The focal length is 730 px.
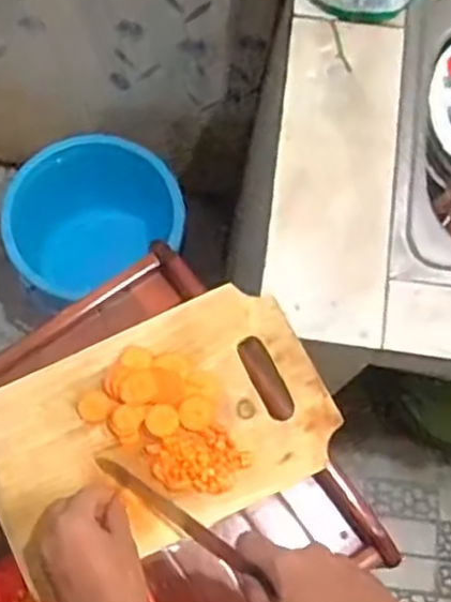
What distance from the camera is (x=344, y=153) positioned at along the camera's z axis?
2.751 feet

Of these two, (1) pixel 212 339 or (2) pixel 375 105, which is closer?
(1) pixel 212 339

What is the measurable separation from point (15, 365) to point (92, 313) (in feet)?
0.361

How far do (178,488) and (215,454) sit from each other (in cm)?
4.2

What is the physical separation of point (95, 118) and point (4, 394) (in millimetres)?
866

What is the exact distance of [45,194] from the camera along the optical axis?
4.124ft

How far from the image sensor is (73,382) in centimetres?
61.7

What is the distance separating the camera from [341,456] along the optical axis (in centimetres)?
144.7

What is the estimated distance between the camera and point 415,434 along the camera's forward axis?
4.773 ft

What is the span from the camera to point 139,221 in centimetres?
130.9

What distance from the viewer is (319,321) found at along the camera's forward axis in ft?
2.601

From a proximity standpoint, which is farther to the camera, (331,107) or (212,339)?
(331,107)

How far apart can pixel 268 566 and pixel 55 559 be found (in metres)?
0.150

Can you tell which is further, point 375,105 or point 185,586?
point 375,105

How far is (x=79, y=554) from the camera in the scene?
49.6 centimetres

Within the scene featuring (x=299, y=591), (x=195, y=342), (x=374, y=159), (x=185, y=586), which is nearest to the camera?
(x=299, y=591)

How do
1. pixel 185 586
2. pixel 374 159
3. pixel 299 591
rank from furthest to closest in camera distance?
1. pixel 374 159
2. pixel 185 586
3. pixel 299 591

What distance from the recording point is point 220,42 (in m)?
1.129

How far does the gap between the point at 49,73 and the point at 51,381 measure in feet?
2.697

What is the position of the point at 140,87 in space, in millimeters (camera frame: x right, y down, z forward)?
(-145, -349, 1236)

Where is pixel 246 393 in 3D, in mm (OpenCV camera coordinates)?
(16, 81, 632)

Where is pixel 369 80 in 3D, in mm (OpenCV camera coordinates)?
(156, -244, 878)

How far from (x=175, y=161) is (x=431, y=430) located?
703 mm
